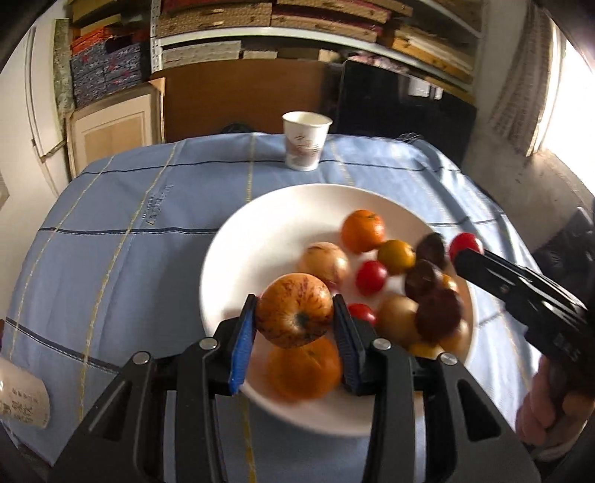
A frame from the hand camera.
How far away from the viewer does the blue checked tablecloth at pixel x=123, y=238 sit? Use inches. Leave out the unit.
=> 8.8
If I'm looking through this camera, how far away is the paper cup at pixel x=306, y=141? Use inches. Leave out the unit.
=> 12.2
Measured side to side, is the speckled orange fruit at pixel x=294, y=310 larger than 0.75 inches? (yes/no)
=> Yes
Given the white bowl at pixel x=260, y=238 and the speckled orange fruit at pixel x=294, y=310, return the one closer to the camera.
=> speckled orange fruit
